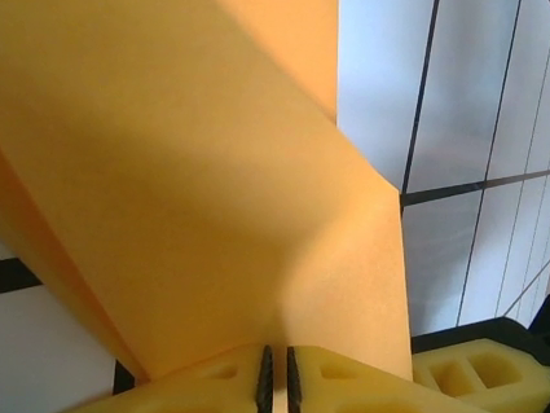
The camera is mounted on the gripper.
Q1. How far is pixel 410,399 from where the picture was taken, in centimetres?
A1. 7.2cm

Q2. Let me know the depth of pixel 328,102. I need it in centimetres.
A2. 10.5cm

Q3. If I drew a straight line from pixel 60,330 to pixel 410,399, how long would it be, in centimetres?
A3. 4.8cm

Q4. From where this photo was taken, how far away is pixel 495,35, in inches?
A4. 7.8in

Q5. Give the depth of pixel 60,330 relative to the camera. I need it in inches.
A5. 2.6in

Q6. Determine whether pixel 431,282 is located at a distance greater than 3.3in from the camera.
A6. yep

